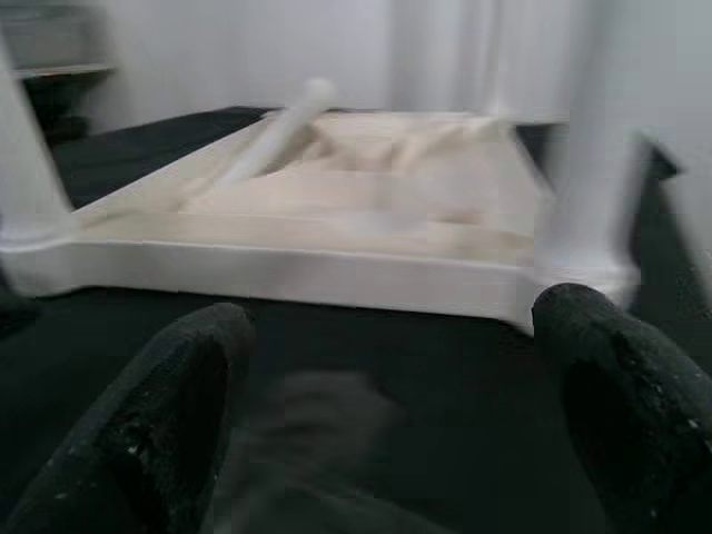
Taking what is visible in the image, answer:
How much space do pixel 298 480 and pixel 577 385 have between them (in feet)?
0.442

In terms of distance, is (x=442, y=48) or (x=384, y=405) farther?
(x=442, y=48)

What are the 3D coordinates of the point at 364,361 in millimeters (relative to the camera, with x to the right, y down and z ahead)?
(5, 54, 242)

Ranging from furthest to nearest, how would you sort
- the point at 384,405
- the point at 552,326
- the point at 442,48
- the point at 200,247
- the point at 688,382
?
1. the point at 442,48
2. the point at 200,247
3. the point at 384,405
4. the point at 552,326
5. the point at 688,382

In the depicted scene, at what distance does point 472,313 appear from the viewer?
262 millimetres

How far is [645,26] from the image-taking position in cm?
17.4

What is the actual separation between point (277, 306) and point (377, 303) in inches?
2.54

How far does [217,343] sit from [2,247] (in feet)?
0.969

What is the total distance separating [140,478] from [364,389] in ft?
0.559

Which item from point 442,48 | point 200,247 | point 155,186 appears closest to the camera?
point 200,247

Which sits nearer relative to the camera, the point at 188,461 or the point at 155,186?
the point at 188,461

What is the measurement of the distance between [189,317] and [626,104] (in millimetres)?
194

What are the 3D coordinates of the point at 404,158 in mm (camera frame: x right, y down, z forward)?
(49, -105, 458)

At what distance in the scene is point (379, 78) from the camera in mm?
873

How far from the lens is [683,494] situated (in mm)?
59

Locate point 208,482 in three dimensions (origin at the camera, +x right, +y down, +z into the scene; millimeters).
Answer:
(-26, 38, 78)

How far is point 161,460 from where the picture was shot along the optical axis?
6.4 cm

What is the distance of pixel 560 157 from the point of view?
8.33 inches

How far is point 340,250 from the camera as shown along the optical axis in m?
0.275

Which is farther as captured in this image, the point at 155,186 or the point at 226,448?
the point at 155,186

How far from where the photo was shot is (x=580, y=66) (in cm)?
18.4

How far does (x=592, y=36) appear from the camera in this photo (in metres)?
0.178

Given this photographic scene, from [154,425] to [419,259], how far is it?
0.202 meters
